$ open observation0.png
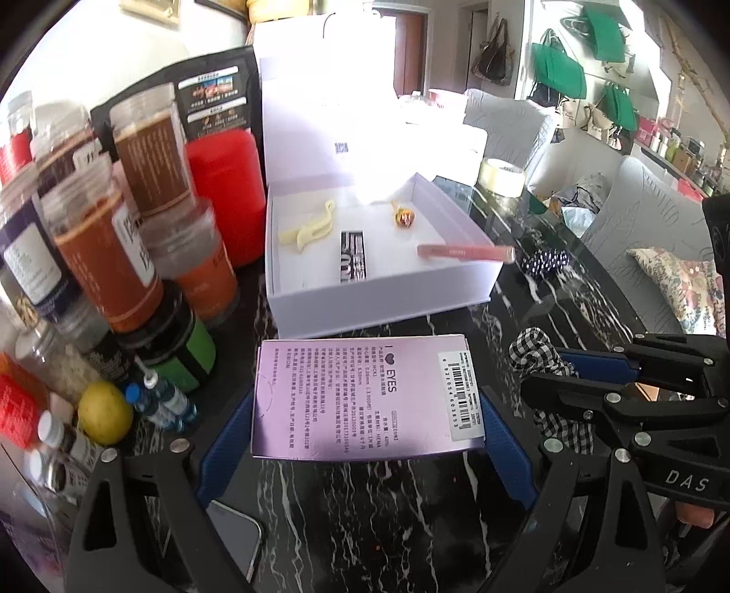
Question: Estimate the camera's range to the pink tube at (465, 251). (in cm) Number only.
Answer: 25.2

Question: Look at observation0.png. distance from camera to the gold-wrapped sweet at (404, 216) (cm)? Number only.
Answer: 35.1

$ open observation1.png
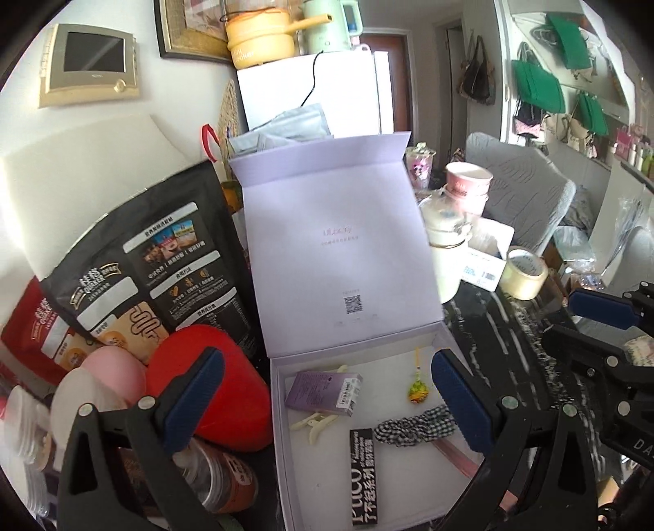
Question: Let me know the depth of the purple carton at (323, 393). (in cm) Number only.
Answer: 26.1

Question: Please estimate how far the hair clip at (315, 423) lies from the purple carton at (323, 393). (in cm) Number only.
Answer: 3.8

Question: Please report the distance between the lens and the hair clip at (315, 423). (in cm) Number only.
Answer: 25.0

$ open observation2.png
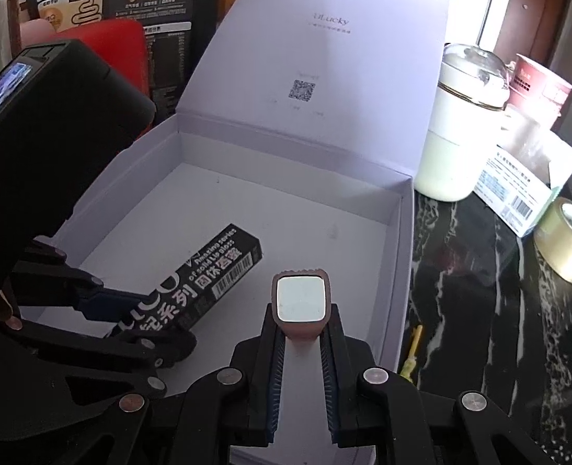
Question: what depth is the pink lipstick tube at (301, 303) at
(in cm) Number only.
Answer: 10.7

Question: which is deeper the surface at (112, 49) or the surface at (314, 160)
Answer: surface at (314, 160)

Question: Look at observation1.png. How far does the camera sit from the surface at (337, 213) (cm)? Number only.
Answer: 30.2

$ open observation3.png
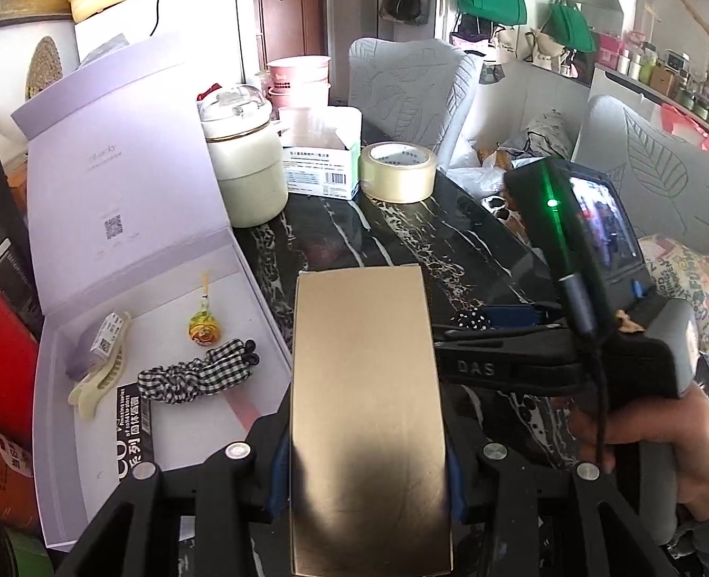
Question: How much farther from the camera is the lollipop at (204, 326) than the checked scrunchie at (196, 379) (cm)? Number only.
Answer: 3.6

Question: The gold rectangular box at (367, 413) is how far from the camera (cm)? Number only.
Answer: 8.7

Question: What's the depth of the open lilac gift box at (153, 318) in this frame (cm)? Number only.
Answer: 27.5

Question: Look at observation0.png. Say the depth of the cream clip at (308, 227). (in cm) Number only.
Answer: 32.6

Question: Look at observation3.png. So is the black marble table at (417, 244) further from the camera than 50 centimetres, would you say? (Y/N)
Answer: N

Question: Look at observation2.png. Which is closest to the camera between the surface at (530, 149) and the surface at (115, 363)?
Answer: surface at (115, 363)

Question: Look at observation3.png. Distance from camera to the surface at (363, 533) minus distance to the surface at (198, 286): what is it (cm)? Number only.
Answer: -23.0

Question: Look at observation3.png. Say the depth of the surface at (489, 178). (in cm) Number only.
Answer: 161.4

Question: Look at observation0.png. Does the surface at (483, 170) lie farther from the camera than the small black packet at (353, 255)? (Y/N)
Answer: Y

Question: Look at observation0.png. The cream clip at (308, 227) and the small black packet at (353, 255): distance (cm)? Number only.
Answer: 7.7

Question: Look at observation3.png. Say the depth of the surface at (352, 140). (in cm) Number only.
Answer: 36.8

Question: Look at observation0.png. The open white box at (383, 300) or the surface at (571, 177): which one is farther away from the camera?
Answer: surface at (571, 177)

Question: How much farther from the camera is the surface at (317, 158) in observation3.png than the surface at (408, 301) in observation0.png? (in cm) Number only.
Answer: 12.8

